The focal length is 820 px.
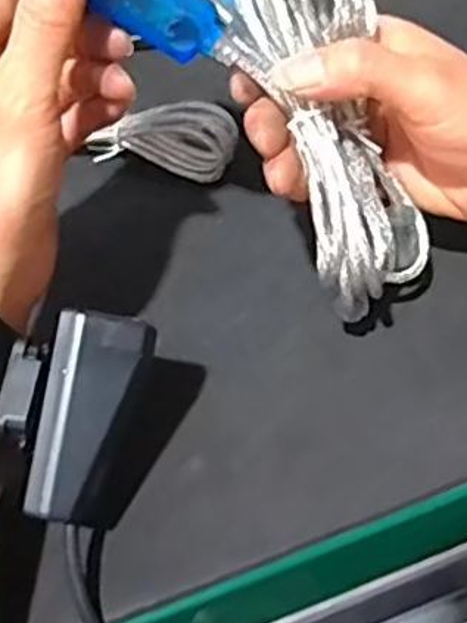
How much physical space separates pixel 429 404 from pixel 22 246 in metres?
0.17

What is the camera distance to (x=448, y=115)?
29.9 centimetres

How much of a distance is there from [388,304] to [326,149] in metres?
0.09

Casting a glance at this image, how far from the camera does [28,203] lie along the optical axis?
27.3 centimetres

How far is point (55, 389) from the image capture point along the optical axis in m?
0.27

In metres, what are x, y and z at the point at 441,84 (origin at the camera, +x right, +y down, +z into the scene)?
(0.076, -0.083, 0.294)

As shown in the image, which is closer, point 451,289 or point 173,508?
point 173,508

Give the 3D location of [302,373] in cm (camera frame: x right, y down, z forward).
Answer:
(2.9, 2.6, 34.7)

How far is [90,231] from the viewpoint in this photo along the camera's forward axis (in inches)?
16.59

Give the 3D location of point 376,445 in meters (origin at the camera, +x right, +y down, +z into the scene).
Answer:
(0.056, 0.053, 0.325)

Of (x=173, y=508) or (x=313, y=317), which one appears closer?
(x=173, y=508)

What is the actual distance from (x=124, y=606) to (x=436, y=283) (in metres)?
0.19

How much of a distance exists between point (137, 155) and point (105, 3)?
0.16 meters

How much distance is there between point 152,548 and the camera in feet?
0.99

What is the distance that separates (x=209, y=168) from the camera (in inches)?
17.13

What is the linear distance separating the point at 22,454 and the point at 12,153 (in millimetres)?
100

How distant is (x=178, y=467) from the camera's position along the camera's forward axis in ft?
1.04

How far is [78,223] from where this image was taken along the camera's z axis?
42.9 cm

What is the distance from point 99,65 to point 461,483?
215 mm

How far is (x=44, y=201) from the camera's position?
0.913 ft
